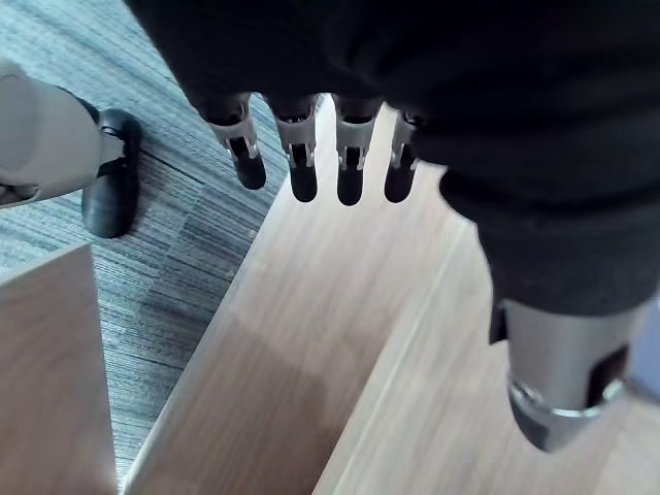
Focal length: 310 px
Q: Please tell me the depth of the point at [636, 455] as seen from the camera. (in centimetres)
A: 32.7 centimetres
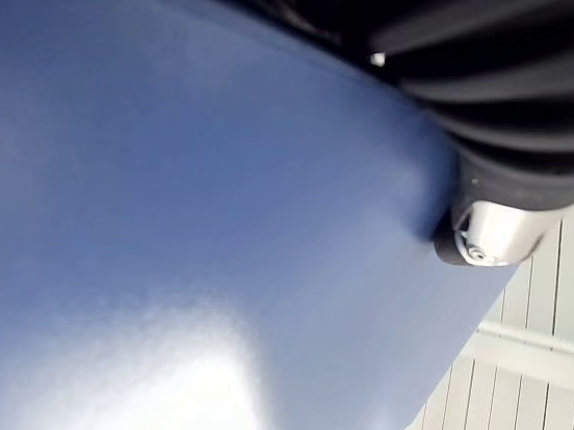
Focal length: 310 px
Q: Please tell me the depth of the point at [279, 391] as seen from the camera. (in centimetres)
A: 11.0 centimetres
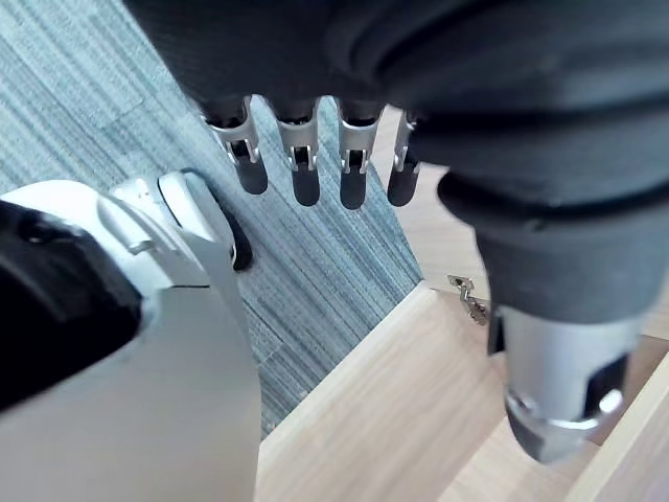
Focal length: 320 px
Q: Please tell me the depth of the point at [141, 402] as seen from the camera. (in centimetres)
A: 9.3 centimetres
